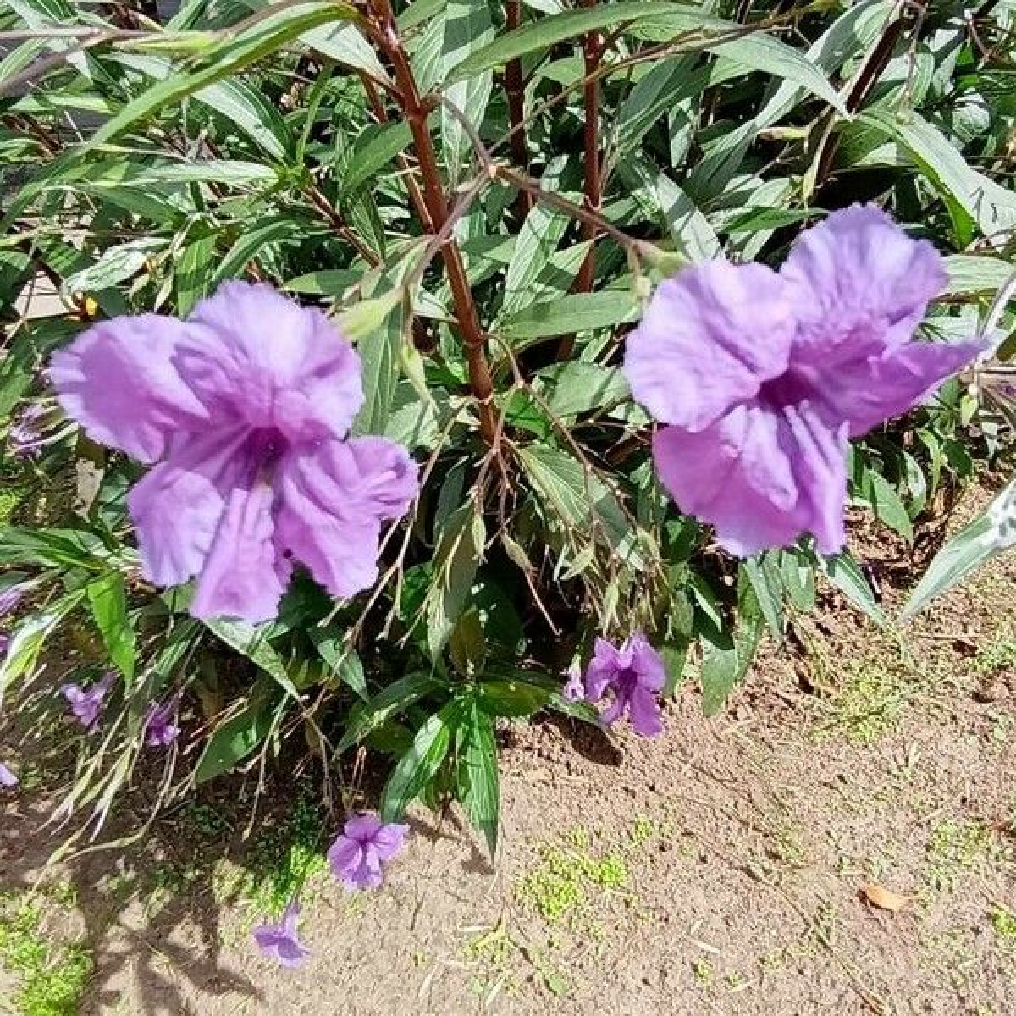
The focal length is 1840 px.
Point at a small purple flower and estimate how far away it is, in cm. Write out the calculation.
Pixel: (241, 446)
Opposite edges: (119, 317), (366, 585)
Size in the image = √((366 - 119)² + (585 - 317)²) = 364 px
Actual size ≈ 4.8 cm
Distance from the camera = focal length × actual size / size in the image = 1840 × 4.8 / 364 = 24.3 cm
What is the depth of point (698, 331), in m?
0.230
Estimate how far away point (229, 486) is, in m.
0.245
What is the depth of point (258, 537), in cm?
24.6
